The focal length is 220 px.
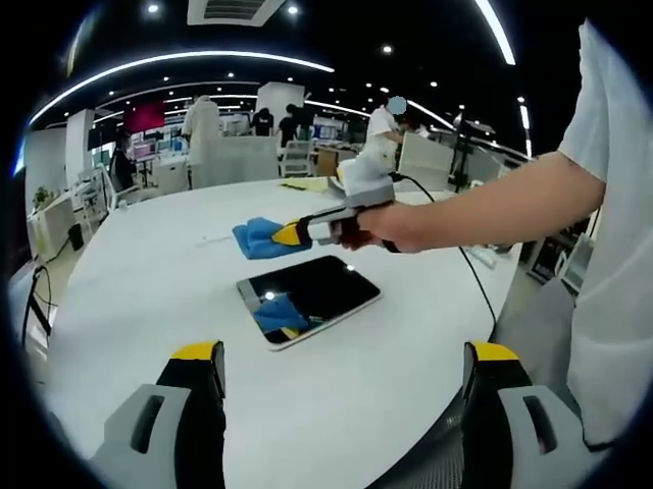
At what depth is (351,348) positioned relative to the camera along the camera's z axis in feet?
0.955

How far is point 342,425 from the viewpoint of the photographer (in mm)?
187

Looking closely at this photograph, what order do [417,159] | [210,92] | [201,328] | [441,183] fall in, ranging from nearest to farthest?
[201,328] < [417,159] < [441,183] < [210,92]

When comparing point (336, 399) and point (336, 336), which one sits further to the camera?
point (336, 336)

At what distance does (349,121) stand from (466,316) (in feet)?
19.949

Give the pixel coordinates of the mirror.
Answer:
(308, 297)

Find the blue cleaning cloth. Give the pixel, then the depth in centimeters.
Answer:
(256, 237), 31.5 centimeters

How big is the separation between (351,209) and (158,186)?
8.936 ft

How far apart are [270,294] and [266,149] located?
106.8 cm

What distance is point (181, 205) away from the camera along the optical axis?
2.257 ft

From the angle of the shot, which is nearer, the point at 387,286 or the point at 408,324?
the point at 408,324

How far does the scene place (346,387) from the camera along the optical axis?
0.235m

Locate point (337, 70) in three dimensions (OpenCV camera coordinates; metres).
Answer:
(-0.059, -4.123, 3.718)

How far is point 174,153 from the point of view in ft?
12.484

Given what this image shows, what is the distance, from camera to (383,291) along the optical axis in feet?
1.362

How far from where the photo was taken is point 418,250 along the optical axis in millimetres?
284

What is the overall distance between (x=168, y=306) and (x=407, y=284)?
475 mm

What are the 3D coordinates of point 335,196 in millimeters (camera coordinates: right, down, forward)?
(-21, -242, 956)

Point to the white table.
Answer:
(134,295)

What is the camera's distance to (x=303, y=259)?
1.568 ft
